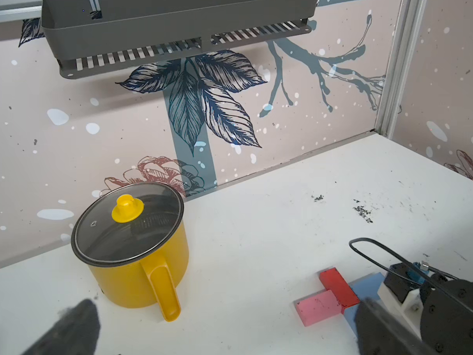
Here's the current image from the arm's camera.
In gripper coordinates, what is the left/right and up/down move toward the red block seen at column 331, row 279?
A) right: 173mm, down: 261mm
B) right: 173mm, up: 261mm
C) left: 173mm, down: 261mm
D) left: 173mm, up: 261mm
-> A
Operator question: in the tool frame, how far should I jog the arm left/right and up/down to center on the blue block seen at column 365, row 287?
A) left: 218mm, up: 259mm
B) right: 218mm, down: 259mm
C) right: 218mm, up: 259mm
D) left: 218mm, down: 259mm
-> B
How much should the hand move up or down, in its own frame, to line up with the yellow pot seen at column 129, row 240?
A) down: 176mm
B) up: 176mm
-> A
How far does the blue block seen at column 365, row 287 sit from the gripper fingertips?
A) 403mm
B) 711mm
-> A
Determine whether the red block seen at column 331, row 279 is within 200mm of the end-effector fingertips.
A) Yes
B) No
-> B
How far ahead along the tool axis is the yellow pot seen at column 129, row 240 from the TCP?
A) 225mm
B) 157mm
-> A
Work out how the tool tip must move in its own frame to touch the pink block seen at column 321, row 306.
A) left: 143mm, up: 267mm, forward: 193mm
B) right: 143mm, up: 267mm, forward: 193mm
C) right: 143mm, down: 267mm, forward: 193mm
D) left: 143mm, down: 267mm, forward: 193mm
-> C
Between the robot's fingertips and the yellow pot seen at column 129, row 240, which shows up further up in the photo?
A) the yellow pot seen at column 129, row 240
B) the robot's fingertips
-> A
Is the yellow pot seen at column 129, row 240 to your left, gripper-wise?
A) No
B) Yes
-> B
